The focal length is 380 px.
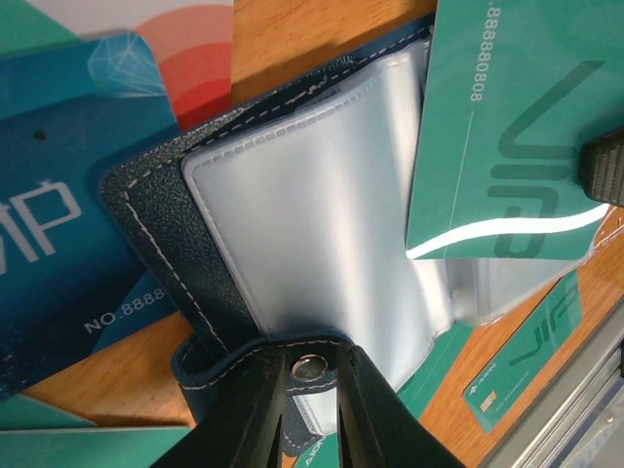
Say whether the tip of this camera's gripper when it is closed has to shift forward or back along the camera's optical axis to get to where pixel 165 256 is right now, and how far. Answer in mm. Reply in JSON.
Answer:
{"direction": "back", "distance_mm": 21}

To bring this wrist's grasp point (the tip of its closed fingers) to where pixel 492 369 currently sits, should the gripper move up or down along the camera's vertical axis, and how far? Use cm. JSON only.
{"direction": "down", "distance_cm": 3.1}

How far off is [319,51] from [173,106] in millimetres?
34

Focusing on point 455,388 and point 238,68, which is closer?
point 238,68

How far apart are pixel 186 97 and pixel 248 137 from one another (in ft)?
0.044

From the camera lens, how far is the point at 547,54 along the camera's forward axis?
0.086 metres

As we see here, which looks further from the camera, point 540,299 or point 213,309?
point 540,299

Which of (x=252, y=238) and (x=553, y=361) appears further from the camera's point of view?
(x=553, y=361)

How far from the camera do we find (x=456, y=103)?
0.307ft

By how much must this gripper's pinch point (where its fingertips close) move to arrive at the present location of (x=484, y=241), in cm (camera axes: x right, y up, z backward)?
(5.1, 3.1, -1.6)

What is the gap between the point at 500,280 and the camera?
0.128m

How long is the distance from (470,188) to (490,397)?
133mm

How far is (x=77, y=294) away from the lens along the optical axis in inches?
2.79

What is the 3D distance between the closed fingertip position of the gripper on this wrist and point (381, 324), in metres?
0.026

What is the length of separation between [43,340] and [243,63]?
0.065 metres

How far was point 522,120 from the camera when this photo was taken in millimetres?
94

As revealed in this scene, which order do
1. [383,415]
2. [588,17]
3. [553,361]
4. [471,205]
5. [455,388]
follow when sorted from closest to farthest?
[383,415], [588,17], [471,205], [455,388], [553,361]

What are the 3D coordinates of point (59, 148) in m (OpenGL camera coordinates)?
(-0.041, 0.013, -0.062)

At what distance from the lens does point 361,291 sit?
100 millimetres

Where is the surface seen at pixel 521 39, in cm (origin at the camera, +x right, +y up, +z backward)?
(4.7, 4.3, -8.5)

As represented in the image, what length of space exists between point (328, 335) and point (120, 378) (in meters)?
0.049

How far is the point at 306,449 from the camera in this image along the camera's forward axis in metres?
0.118

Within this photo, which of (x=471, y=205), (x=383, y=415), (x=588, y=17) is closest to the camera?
(x=383, y=415)

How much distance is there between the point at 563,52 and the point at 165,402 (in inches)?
4.84

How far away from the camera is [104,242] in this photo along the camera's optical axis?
7.0cm

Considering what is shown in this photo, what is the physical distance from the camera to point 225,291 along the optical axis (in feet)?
0.271

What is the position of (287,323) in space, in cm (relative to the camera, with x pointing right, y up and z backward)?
(-0.5, -2.2, -9.3)
